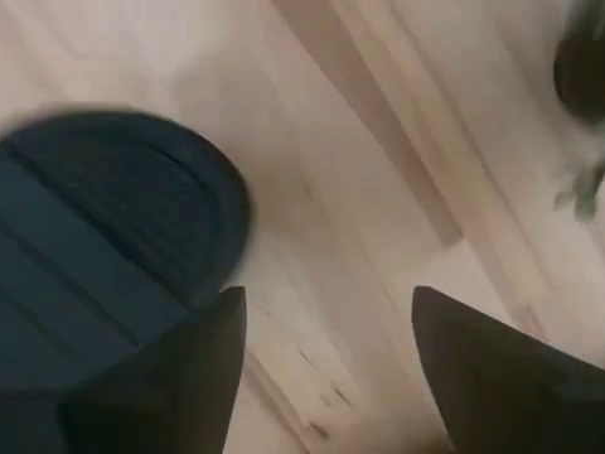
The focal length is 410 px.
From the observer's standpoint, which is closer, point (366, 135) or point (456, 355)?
point (456, 355)

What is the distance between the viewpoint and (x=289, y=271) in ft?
0.731

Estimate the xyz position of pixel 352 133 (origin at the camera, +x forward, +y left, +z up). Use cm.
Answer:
(21.1, -2.5, 4.8)

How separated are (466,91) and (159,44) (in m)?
0.157

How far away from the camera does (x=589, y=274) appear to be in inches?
8.68

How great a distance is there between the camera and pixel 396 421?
9.26 inches

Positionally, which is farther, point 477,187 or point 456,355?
point 477,187

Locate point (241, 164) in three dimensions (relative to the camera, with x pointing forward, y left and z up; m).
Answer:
(0.214, 0.032, 0.033)

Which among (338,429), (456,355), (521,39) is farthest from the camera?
(338,429)

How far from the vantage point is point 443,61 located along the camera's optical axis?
205mm

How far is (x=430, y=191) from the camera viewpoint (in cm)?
21.5

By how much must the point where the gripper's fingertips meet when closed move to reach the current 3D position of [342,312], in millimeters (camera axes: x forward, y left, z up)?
(117, -13, -28)

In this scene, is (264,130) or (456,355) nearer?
(456,355)

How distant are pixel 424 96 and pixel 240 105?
0.307 ft

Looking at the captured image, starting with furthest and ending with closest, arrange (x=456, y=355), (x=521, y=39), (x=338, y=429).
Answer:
1. (x=338, y=429)
2. (x=521, y=39)
3. (x=456, y=355)

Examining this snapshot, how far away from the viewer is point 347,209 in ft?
0.713

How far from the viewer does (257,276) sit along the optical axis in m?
0.223

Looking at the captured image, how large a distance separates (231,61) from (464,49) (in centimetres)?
11.7

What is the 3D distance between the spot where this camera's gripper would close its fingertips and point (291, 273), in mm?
115

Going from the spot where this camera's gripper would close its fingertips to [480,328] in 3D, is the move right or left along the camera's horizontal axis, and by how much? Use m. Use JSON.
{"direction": "right", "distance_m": 0.026}

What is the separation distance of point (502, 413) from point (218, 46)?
19.8 cm

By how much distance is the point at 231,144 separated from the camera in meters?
0.213

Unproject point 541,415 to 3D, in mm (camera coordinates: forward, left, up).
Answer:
(60, -35, -28)

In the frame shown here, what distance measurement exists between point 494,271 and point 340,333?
90 millimetres

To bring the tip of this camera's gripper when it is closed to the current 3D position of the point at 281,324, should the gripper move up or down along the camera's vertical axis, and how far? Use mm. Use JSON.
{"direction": "down", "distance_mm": 35}

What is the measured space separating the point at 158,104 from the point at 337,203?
10.6 centimetres

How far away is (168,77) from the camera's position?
208 mm
